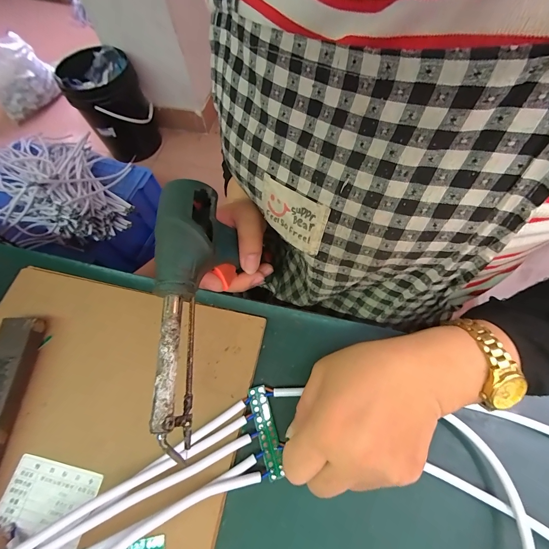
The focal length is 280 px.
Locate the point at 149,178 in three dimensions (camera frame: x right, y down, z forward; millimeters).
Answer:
(-353, -270, 799)

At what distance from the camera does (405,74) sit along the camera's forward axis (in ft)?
0.423

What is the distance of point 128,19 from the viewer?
1.155 meters

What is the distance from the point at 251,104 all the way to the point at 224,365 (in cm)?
20.2

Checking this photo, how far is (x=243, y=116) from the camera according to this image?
0.204 meters

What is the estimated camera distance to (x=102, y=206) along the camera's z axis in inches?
26.66

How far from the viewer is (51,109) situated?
183.4 centimetres

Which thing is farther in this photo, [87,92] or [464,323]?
[87,92]

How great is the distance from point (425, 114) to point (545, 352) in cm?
17.3

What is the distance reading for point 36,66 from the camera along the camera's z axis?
1678 mm

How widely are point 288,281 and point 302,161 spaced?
5.64 inches

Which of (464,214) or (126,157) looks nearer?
(464,214)

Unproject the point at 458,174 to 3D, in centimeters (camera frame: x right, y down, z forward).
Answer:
(8.8, -4.8, 13.6)

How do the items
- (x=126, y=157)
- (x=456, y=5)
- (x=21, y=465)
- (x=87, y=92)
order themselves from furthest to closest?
(x=126, y=157) → (x=87, y=92) → (x=21, y=465) → (x=456, y=5)

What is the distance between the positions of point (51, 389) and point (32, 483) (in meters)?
0.065

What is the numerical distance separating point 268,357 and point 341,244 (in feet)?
0.396

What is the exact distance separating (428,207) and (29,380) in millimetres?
330

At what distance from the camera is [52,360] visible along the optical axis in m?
0.249

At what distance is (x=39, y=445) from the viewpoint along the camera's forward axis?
0.222 metres

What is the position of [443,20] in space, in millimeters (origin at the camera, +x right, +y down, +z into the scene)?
(71, -107, 120)

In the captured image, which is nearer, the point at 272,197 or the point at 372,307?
the point at 272,197

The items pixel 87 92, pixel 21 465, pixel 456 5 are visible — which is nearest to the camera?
pixel 456 5

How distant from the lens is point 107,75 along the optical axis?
1.260 m
